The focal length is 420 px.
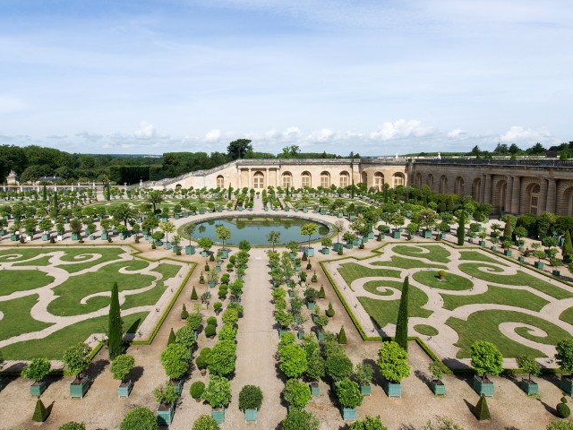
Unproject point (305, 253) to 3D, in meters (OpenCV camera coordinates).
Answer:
(1.80, 3.76, 41.65)

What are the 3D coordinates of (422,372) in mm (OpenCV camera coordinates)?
(6814, 7980, 21894)

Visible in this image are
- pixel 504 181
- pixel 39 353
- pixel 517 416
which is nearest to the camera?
pixel 517 416

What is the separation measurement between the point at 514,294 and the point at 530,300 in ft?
4.43

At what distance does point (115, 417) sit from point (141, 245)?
103 feet

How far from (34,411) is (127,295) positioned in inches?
564

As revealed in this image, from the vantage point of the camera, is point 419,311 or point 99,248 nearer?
point 419,311

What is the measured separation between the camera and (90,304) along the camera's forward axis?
96.9 feet

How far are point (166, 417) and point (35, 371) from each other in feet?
22.2

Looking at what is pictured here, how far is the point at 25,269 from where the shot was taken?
123ft

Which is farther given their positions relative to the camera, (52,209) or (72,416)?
(52,209)

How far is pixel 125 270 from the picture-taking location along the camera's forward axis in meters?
37.6

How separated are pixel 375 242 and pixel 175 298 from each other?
27457 mm

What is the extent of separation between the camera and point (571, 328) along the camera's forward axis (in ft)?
91.3

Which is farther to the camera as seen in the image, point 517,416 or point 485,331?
point 485,331

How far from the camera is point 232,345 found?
2009 cm

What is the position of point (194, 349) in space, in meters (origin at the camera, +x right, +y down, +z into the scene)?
(-5.22, 7.62, 23.41)

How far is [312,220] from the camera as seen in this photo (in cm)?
6453

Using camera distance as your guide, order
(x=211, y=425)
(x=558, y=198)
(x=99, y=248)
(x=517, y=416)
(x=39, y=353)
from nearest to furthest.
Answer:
(x=211, y=425), (x=517, y=416), (x=39, y=353), (x=99, y=248), (x=558, y=198)

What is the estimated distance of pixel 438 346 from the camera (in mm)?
24690

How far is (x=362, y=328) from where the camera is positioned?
26.4 meters

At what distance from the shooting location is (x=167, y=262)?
40.6 metres

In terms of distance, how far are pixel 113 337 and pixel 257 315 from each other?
9808 millimetres
